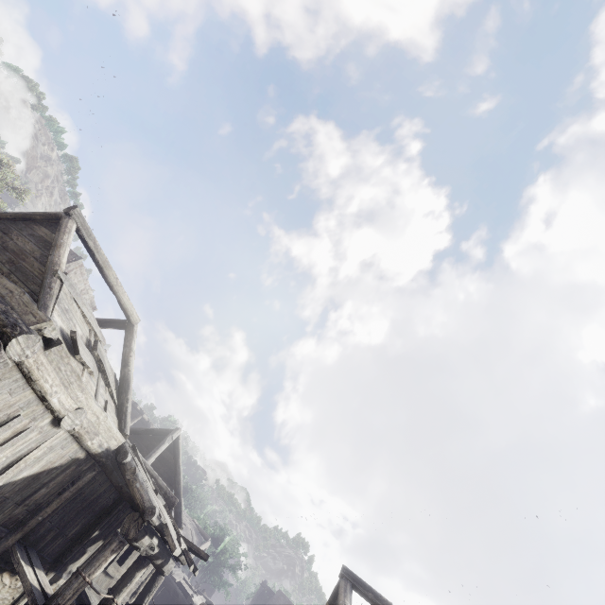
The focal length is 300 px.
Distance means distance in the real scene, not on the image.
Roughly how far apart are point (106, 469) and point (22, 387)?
13.8ft

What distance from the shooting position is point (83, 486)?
28.5 ft

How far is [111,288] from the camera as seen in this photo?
11.6m

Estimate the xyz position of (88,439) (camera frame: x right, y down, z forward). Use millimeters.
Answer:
(-5701, 3637, 8055)

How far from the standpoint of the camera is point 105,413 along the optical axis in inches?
330

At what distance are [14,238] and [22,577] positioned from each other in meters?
8.70

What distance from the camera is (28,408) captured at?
6594 millimetres

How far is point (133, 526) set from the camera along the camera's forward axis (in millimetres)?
7934

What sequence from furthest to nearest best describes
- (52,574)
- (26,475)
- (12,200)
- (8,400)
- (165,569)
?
(12,200) → (165,569) → (52,574) → (26,475) → (8,400)

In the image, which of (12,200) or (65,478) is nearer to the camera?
(65,478)

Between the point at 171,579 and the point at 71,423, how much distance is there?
873 inches

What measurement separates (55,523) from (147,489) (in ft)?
8.45

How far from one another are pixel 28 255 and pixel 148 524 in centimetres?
799

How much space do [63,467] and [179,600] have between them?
2074 cm

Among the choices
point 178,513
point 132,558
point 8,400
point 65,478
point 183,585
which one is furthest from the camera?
point 183,585

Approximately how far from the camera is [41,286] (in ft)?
23.8

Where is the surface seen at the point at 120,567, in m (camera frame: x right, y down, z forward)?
(-7.12, 10.38, 11.84)

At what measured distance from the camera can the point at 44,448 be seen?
722 centimetres

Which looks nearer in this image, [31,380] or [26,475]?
[31,380]

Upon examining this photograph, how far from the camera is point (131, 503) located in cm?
1073

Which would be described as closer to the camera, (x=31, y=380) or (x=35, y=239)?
(x=31, y=380)

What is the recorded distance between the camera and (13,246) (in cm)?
866

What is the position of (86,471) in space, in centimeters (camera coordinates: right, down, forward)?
(-609, 476, 853)
